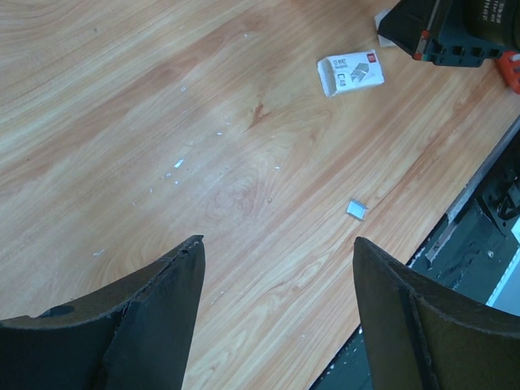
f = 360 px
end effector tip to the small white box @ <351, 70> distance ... 210 millimeters
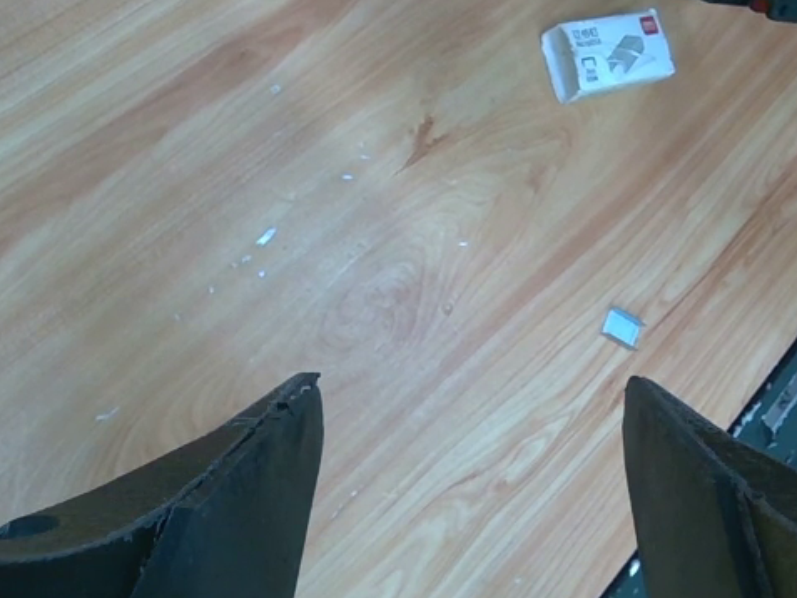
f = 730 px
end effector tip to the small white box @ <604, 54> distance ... 209 millimeters
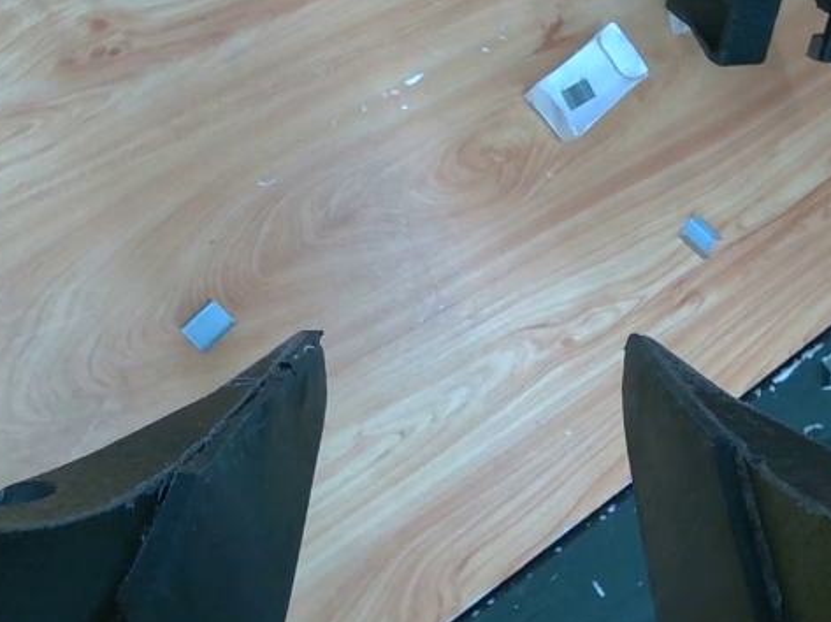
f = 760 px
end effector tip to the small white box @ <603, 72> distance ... 242 millimeters
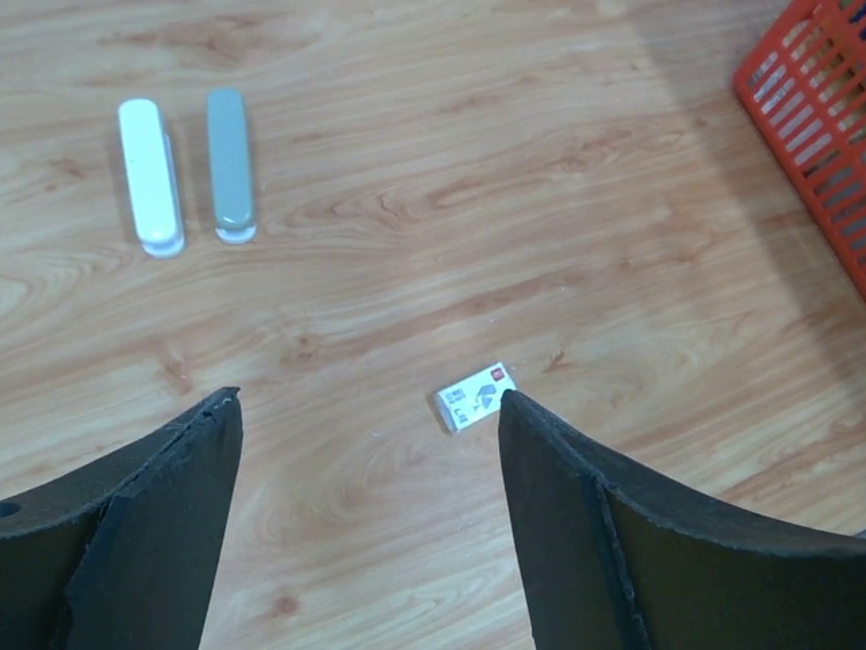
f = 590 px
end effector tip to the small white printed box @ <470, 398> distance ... 275 millimeters
